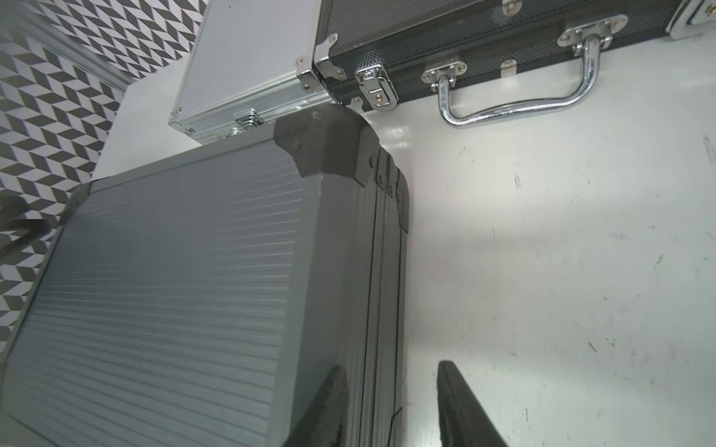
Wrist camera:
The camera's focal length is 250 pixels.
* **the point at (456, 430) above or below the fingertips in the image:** below
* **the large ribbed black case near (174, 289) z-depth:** 15.1 centimetres
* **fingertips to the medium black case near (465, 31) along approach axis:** 14.9 centimetres
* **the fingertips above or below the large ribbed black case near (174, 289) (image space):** below
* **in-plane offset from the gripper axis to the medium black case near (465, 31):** 6.9 centimetres to the right; 12.4 centimetres up
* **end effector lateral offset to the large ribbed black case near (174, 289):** 11.5 centimetres to the left
